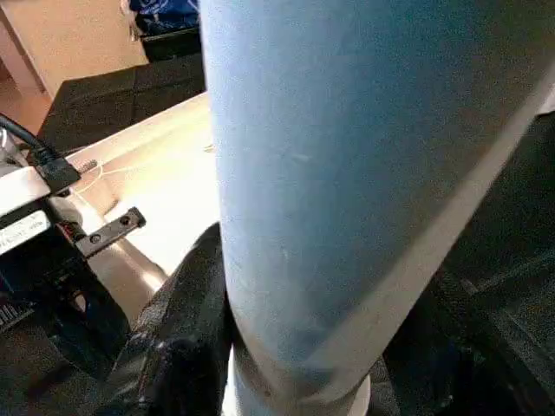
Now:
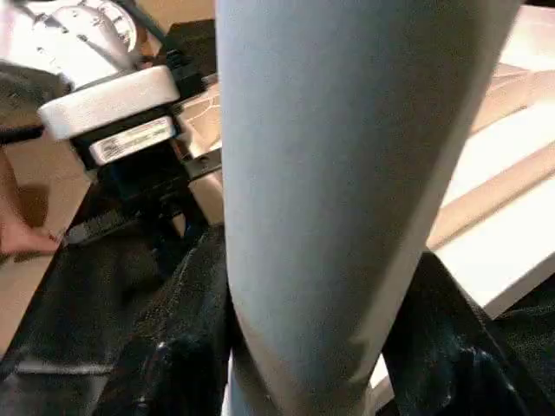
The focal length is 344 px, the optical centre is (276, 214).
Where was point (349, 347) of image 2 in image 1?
on the gripper
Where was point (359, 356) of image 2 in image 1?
on the gripper
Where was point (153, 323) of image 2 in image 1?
on the gripper
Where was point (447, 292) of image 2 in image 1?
on the gripper
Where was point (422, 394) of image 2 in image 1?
on the gripper
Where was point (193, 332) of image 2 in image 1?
on the gripper
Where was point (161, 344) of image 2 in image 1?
on the gripper
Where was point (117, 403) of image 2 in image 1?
on the gripper
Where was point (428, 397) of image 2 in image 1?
on the gripper
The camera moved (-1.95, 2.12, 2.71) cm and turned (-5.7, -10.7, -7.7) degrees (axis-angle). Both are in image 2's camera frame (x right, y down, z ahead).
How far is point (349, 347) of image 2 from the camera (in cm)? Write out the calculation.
In image 1: it moves with the camera, so can't triangulate
Estimated depth ≈ 7.0 cm
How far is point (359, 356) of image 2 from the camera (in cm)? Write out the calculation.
In image 1: it moves with the camera, so can't triangulate
Estimated depth ≈ 7.3 cm
